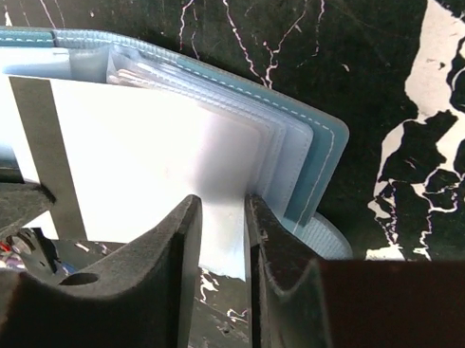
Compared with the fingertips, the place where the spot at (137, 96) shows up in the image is higher.
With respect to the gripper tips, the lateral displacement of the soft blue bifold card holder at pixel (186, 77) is 10 mm left.
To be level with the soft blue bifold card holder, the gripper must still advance 22 mm.
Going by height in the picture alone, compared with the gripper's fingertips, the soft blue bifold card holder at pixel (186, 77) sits higher.
